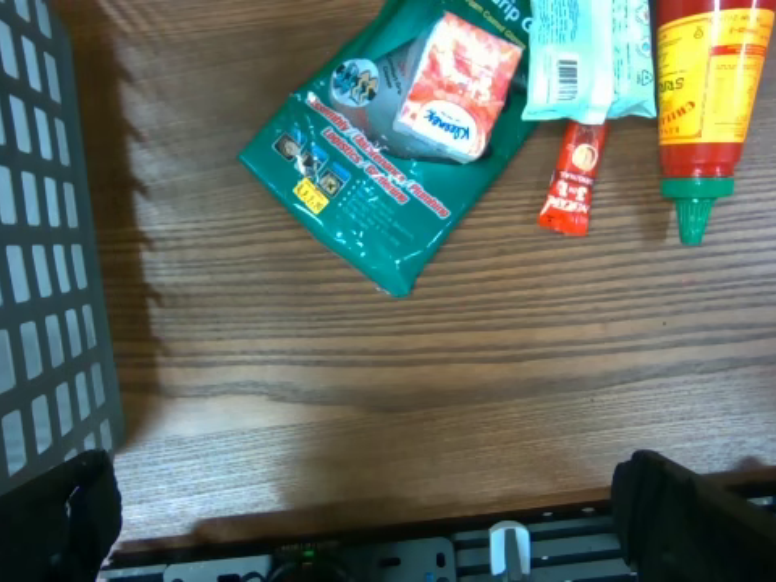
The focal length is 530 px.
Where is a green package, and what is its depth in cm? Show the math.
Location: (377, 177)
Edges: (338, 55), (497, 177)
Size in the image = sqrt((497 - 338)^2 + (177 - 55)^2) = 200 px
Actual size: about 12.6 cm
Depth = focal length * actual size / size in the image = 530 * 12.6 / 200 = 33.4 cm
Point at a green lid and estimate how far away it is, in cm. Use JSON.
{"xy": [692, 193], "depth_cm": 32.3}
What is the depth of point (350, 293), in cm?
36.2
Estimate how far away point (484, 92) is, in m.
0.312
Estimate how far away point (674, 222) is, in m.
0.358
